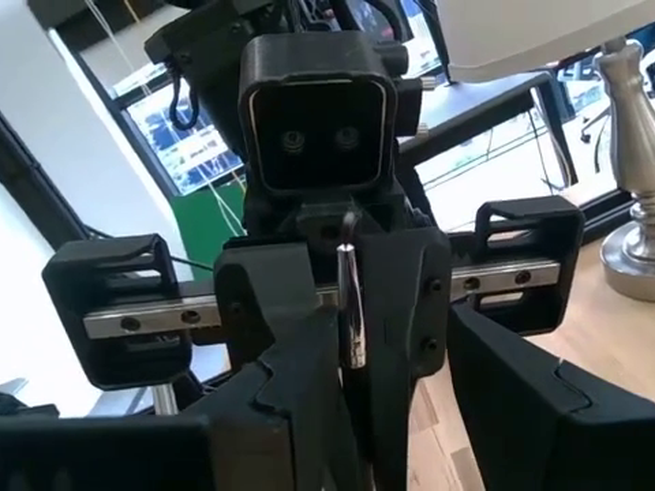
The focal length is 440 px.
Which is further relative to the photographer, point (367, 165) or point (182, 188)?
point (182, 188)

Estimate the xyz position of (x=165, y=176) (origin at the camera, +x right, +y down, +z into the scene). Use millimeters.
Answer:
(-1310, -562, 3704)

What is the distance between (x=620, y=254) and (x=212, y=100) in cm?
46.4

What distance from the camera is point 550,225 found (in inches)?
6.14

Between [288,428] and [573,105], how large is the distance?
3.71 meters

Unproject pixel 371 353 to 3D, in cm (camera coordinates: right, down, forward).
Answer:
(1.2, 2.8, 11.4)

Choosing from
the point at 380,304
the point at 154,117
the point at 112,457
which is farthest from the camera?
the point at 154,117

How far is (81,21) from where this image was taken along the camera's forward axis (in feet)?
11.15

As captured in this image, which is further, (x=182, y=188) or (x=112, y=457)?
(x=182, y=188)

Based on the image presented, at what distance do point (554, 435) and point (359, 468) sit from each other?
50mm

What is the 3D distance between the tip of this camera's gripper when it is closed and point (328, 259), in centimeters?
5.3

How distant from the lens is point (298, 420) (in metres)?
0.06

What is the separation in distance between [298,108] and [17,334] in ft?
11.30

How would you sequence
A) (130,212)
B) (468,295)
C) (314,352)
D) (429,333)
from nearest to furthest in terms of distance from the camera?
1. (314,352)
2. (429,333)
3. (468,295)
4. (130,212)

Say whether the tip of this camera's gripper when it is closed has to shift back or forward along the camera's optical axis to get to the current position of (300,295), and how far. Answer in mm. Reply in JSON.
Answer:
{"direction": "forward", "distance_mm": 24}

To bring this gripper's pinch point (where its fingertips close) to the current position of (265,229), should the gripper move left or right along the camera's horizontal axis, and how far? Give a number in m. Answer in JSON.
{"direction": "left", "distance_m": 0.040}

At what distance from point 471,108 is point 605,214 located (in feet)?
1.49

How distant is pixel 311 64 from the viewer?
14.1cm

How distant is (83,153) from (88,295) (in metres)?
3.61

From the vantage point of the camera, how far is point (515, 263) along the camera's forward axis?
16.2 cm

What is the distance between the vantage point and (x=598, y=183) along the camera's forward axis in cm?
66.8

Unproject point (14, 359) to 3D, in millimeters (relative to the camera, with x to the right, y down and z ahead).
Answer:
(-1898, 693, 2804)

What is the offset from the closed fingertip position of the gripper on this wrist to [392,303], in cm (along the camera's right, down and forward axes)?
(0.1, -0.2, 1.9)

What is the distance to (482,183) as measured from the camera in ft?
10.00

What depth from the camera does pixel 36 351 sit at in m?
2.95

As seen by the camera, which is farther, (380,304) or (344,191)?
(344,191)

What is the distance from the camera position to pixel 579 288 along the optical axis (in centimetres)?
50.4
